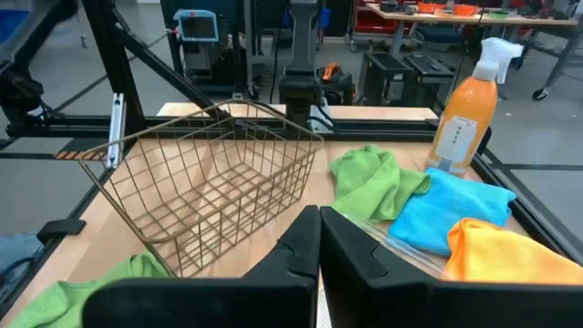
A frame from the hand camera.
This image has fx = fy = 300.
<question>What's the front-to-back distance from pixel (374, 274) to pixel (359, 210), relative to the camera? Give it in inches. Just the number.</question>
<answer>15.5</answer>
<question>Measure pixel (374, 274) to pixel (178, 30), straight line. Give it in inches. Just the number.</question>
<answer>107.3</answer>
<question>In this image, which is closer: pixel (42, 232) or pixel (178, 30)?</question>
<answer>pixel (42, 232)</answer>
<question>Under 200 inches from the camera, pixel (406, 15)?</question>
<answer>yes</answer>
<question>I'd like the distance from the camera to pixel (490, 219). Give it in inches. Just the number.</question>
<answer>16.0</answer>
